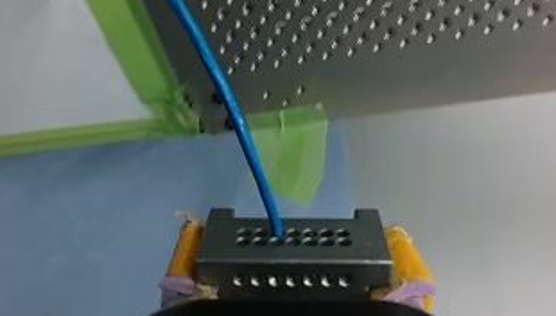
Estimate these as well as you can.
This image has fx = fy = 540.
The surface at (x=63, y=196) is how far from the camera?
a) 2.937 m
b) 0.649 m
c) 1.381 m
b
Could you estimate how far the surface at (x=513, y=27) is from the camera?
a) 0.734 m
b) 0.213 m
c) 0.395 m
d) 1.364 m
c
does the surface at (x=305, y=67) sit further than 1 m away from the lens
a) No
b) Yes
a
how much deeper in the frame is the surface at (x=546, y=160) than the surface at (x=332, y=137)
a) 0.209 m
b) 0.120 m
b
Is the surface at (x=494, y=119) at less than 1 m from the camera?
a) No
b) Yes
b
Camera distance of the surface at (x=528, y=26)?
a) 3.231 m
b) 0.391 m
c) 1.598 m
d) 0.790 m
b
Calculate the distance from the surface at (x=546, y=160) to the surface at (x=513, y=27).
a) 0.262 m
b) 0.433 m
b
